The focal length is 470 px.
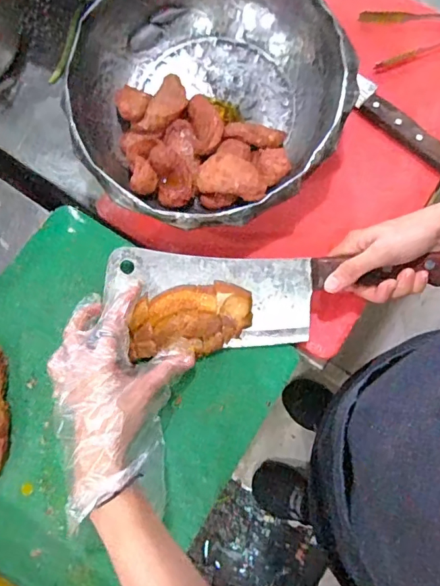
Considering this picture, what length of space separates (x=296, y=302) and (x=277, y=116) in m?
0.22

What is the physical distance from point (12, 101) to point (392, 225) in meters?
0.48

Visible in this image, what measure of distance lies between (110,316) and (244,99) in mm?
296

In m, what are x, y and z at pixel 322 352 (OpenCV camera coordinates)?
(0.103, 0.059, 0.469)

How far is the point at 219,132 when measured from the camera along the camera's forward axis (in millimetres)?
493

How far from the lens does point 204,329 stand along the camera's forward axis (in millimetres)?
441

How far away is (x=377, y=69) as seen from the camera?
53.7 centimetres

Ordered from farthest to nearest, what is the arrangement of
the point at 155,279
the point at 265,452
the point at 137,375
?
1. the point at 265,452
2. the point at 155,279
3. the point at 137,375

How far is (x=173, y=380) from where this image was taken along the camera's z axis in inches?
16.44

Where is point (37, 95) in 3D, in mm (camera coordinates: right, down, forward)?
(-230, -251, 588)

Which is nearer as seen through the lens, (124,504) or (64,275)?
(124,504)

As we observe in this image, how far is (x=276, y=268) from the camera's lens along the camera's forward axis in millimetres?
443

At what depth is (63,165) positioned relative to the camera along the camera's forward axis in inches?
21.85

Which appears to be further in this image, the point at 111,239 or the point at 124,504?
the point at 111,239

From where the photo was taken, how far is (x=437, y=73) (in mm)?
541

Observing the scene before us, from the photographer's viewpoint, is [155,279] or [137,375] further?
[155,279]

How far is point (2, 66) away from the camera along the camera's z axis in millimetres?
581

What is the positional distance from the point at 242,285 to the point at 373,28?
0.38 m

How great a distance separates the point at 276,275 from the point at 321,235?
9.0cm

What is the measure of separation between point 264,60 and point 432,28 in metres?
0.22

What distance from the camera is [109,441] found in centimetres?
35.7

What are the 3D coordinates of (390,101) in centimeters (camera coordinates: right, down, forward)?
(19.8, -22.2, 51.8)

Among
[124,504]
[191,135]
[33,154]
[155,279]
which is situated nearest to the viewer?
[124,504]
